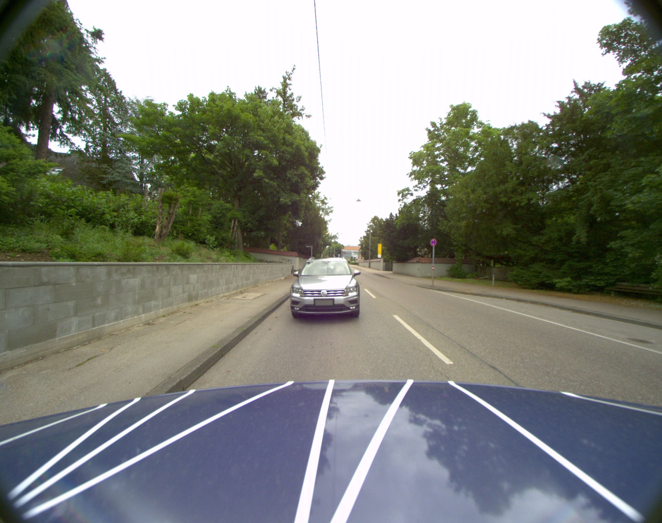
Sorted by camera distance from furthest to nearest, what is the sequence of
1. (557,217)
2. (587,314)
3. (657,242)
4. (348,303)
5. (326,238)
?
(326,238), (557,217), (657,242), (587,314), (348,303)

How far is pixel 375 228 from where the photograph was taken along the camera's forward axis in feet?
202

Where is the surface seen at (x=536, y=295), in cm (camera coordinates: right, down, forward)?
(1034, 156, 1175)

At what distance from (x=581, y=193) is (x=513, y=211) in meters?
2.87

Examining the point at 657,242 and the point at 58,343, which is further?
the point at 657,242

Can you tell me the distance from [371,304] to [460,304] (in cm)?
353

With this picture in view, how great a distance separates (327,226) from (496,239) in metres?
24.9

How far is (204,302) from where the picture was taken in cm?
713

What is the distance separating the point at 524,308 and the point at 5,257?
14.0 metres

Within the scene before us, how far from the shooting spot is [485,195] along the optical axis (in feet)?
43.4

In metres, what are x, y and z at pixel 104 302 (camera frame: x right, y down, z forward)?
(-3.93, 0.66, 4.01)

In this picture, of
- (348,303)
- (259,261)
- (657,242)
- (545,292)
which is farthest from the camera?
(259,261)

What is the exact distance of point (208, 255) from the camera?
1166cm

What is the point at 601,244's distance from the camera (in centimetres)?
1168

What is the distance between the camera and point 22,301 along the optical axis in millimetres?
2928

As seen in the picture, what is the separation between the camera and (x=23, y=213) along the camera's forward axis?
520cm

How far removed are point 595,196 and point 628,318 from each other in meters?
4.95

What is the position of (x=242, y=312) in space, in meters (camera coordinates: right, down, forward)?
(-2.65, 1.42, 6.89)

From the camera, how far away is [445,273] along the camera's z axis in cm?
2355

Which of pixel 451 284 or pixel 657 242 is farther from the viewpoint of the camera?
pixel 451 284

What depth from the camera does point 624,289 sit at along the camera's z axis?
1041cm

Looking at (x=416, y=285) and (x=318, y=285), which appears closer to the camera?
(x=318, y=285)

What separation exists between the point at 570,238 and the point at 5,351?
18.9 metres
